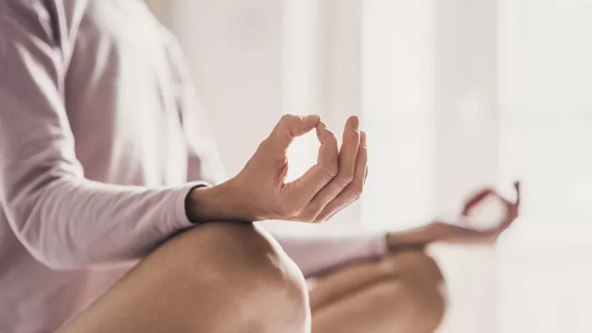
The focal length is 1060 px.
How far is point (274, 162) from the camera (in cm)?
131.9
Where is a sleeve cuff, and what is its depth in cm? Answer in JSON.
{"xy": [181, 204], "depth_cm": 137.1}
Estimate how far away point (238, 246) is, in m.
1.323
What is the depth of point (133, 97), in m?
1.832
